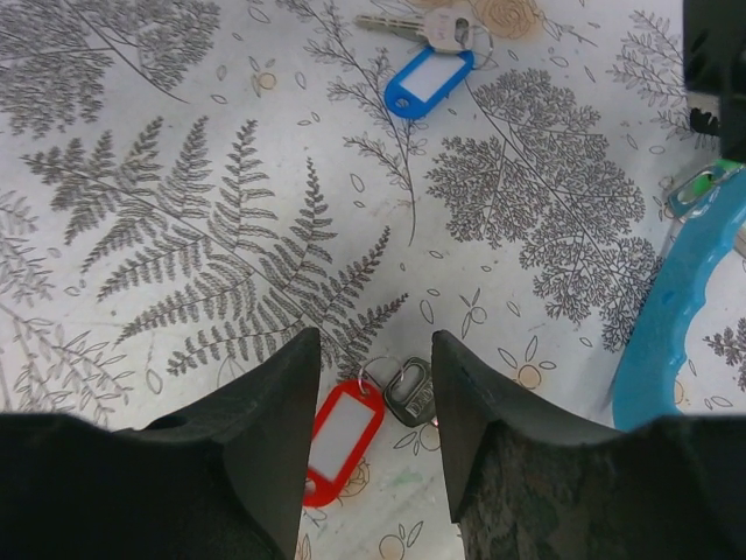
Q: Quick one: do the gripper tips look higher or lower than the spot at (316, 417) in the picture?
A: higher
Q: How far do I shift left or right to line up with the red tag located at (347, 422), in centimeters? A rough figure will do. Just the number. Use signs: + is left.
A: 1
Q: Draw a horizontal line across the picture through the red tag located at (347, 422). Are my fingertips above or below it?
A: above
